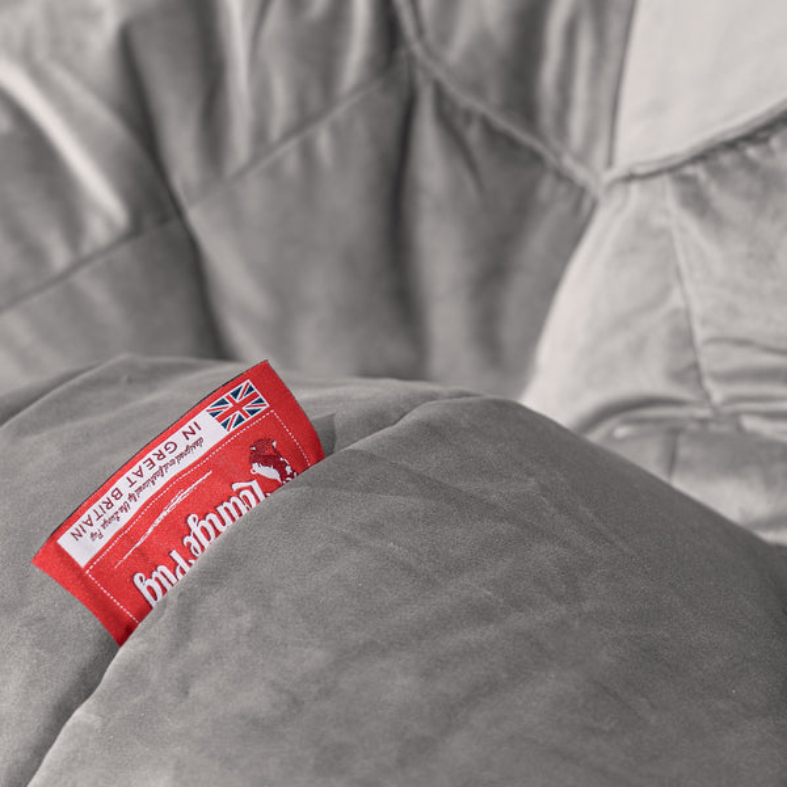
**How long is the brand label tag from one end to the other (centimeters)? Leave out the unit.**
7.3

